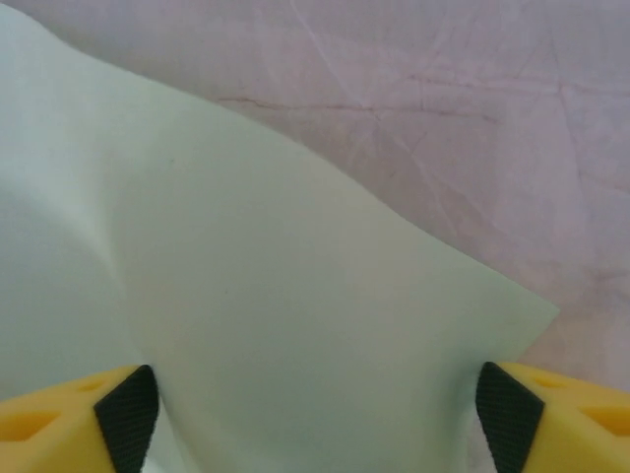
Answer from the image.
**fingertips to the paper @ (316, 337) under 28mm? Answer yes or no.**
yes

